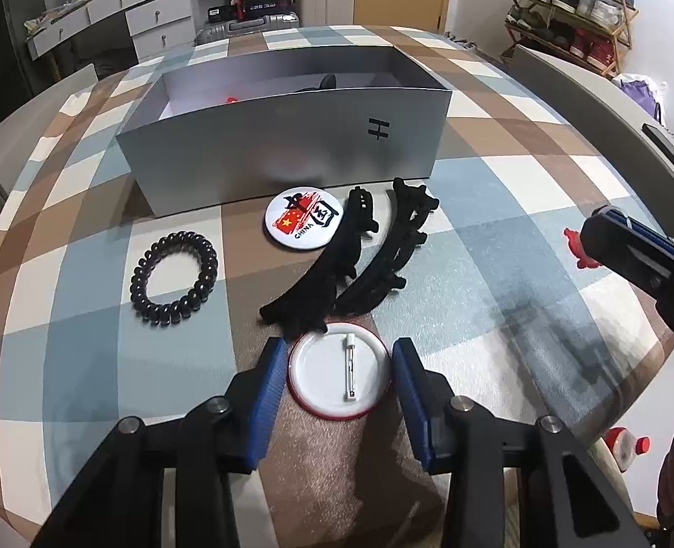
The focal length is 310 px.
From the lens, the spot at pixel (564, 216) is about 7 in away.
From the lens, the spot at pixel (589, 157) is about 9 in away.
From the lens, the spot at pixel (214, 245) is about 6 in away.
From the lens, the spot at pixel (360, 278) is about 5 in away.
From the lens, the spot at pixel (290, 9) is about 39 in away.
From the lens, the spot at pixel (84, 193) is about 7 in away.
